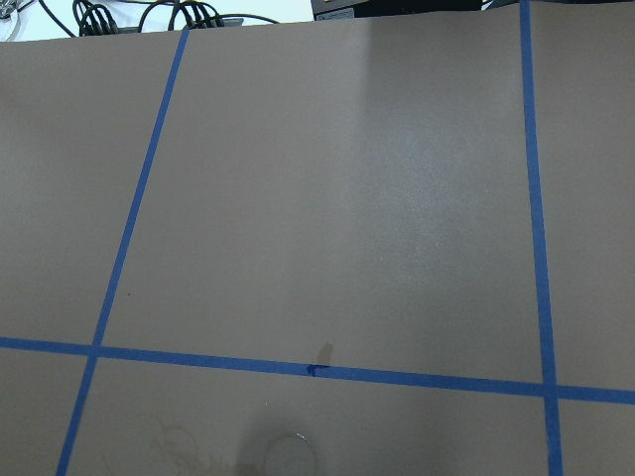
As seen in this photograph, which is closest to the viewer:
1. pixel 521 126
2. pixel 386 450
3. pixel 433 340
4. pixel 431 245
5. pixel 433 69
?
pixel 386 450

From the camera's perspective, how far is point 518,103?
0.453 m

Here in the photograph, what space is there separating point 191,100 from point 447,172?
30.1 centimetres

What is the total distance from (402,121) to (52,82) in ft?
1.468

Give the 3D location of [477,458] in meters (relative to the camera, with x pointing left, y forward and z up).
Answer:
(-0.121, 0.346, -0.169)

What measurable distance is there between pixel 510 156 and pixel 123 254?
394mm

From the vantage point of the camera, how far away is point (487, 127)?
1.473ft

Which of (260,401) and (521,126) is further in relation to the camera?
(521,126)

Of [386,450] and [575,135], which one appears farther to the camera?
[575,135]

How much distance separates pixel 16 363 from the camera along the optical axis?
0.444 m

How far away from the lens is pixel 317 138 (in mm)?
480

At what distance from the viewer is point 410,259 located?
413mm

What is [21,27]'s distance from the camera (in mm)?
761

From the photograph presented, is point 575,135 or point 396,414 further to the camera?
point 575,135

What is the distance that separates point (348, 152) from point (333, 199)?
2.17 inches

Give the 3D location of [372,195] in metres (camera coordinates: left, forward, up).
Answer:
(-0.053, 0.444, 0.039)

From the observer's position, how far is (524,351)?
36.8 cm

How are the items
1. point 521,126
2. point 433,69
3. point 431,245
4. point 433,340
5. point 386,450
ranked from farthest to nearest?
point 433,69 > point 521,126 > point 431,245 > point 433,340 > point 386,450

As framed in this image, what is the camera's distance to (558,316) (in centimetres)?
37.3

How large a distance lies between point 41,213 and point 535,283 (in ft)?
1.669

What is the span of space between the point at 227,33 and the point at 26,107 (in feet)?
0.889

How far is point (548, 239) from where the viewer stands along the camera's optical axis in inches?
15.68

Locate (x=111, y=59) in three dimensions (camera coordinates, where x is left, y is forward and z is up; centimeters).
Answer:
(26.1, 57.9, 22.5)
